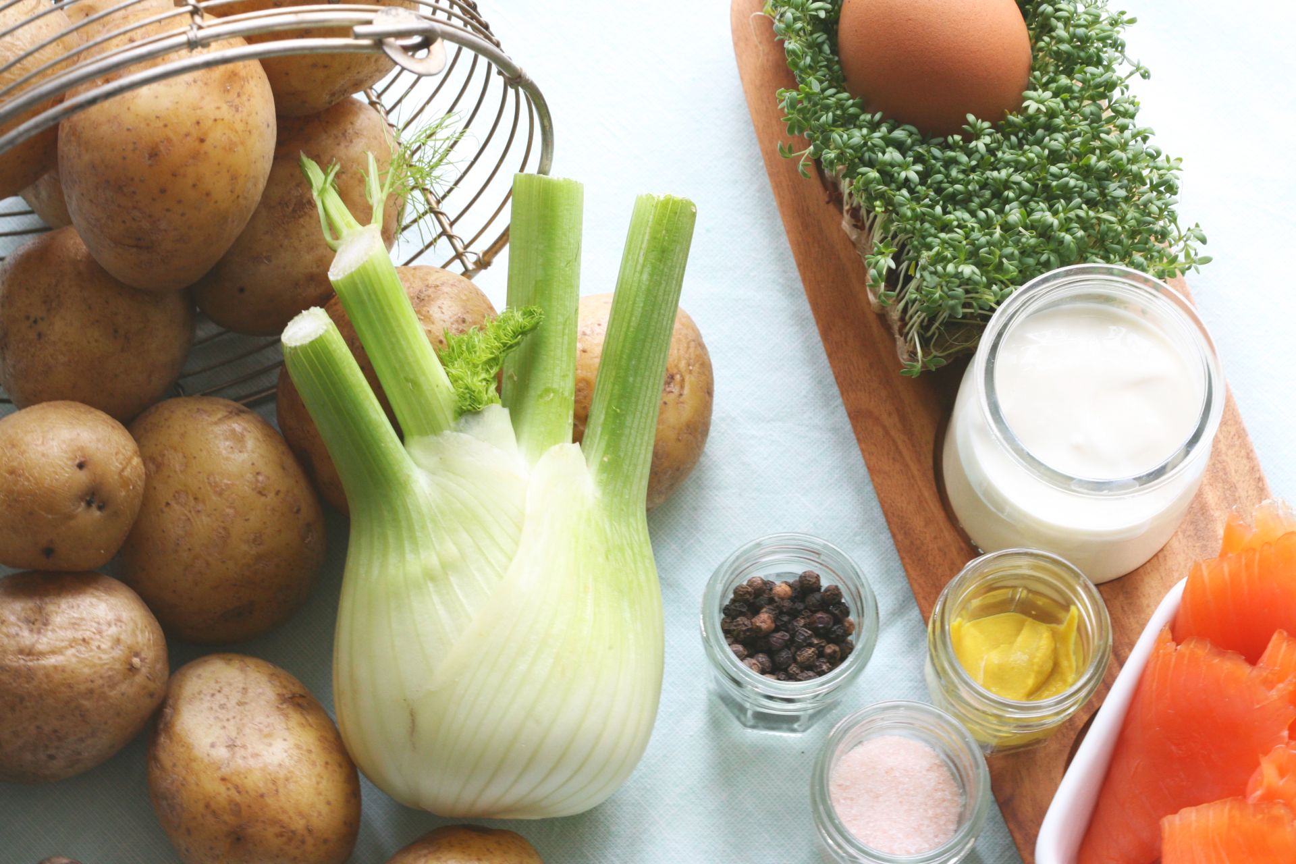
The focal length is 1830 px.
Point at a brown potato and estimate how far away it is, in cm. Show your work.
Position in the image: (167, 165)
Edge pixels: (118, 279), (225, 40)
Size in pixels = √((225 - 118)² + (279 - 40)²) = 262 px
Real size ≈ 6.5 cm
Distance from the camera = focal length × real size / size in pixels = 1830 × 6.5 / 262 = 45.4 cm
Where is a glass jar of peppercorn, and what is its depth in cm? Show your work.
Position in the image: (787, 630)
Edge pixels: (766, 728), (808, 536)
Size in pixels = √((808 - 766)² + (728 - 536)²) = 197 px
Real size ≈ 5.5 cm
Distance from the camera = focal length × real size / size in pixels = 1830 × 5.5 / 197 = 51.1 cm
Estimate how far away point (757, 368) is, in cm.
55.3
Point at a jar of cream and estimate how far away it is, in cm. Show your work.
Position in the image: (1084, 420)
Edge pixels: (1029, 547), (1146, 275)
Size in pixels = √((1146 - 1029)² + (547 - 275)²) = 296 px
Real size ≈ 7.8 cm
Distance from the camera = focal length × real size / size in pixels = 1830 × 7.8 / 296 = 48.2 cm
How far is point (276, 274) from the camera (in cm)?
50.0
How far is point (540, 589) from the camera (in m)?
0.462
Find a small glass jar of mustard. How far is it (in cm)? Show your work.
Position in the image: (1016, 648)
Edge pixels: (983, 749), (1053, 555)
Size in pixels = √((1053 - 983)² + (749 - 555)²) = 206 px
Real size ≈ 5.6 cm
Distance from the camera = focal length × real size / size in pixels = 1830 × 5.6 / 206 = 49.7 cm
